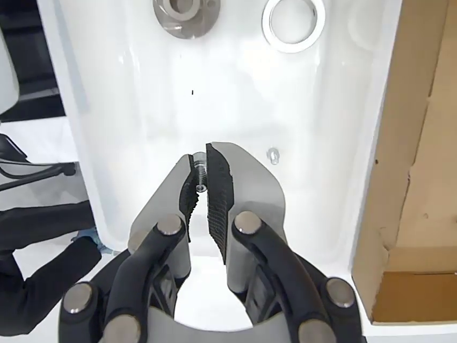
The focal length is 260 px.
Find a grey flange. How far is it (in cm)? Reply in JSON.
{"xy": [186, 1], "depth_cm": 19.9}
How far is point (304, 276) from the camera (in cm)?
7.0
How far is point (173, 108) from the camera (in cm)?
25.8
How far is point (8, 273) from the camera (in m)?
0.879
